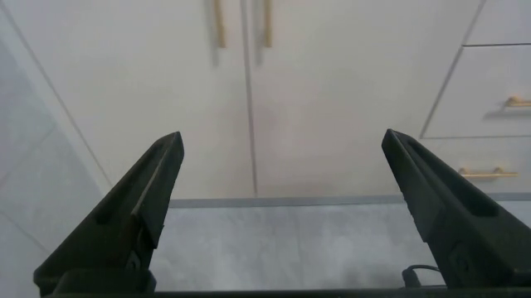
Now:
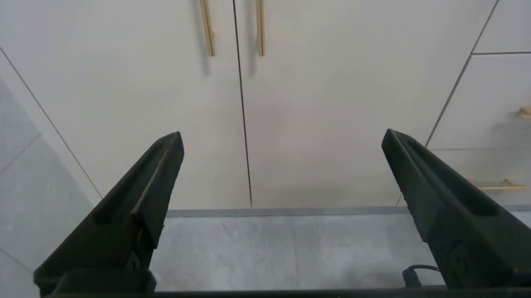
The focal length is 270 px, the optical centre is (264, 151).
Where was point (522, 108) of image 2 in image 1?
[511, 98]
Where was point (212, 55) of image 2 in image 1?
[223, 46]
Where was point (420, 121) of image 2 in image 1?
[416, 111]
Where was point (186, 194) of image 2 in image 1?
[193, 183]
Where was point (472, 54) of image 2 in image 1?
[464, 46]
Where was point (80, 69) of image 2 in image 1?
[97, 61]
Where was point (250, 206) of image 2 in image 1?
[254, 196]
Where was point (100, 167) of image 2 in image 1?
[112, 157]
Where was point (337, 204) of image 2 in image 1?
[338, 193]
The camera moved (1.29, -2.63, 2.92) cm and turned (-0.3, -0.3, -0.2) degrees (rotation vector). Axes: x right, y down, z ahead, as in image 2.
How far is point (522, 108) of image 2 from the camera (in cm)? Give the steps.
Same point in image 1: (511, 98)
Lens distortion: too large to triangulate
Estimated depth ≈ 51.3 cm
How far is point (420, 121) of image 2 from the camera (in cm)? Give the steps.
Same point in image 1: (416, 111)
Lens distortion: small
Without the rotation = (416, 111) rotated by (0.3, 0.3, 0.2) degrees = (418, 110)
Shift in y = 110 - 121 = -11 px
Pixels from centre = 110 - 151 = -41 px
Depth = (focal length × move down - pixels from centre × move ahead) / shift = (270 × (-2.63) - (-41) × 2.92) / (-11) = (-710.1 - (-119.72)) / (-11) = -590.38 / (-11) = 53.7 cm
